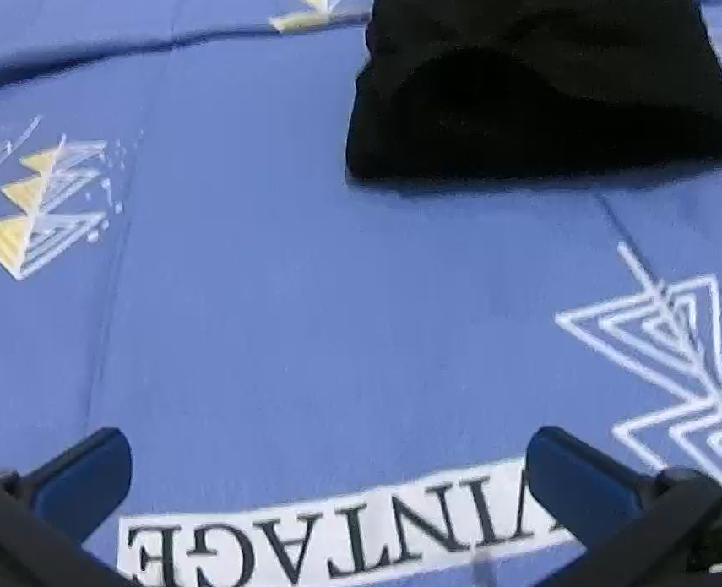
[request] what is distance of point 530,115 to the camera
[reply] I'd estimate 11.5 in.
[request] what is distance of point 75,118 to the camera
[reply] I'd estimate 16.5 in.
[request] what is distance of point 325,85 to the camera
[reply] I'd estimate 16.3 in.
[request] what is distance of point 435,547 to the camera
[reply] I'd estimate 7.8 in.
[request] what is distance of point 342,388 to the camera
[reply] I'd estimate 9.7 in.
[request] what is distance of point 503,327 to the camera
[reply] I'd estimate 10.1 in.
